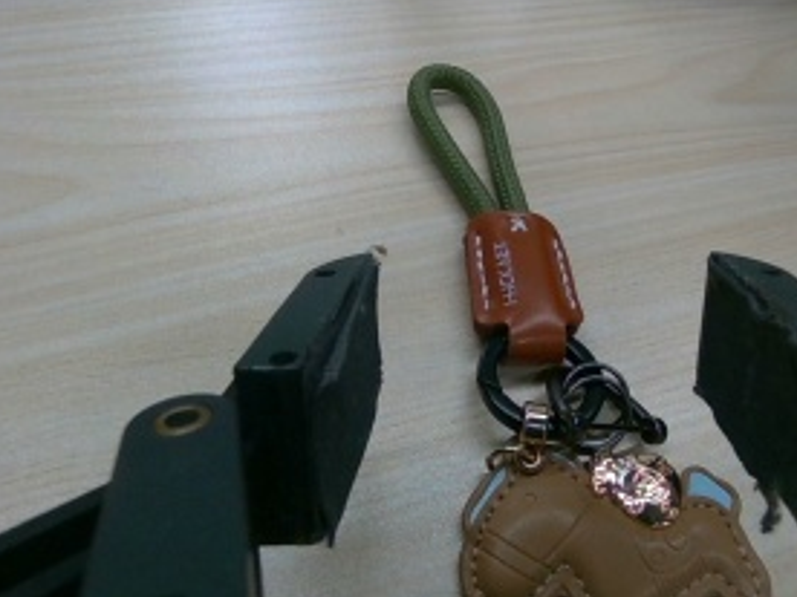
What's the length of the vector from the keychain at 590,523 to the tan leather charm at 524,289? Measure in cm. Format: JSON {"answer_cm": 5.0}
What does the tan leather charm at 524,289 measure across? Measure in cm. Format: JSON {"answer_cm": 2.3}
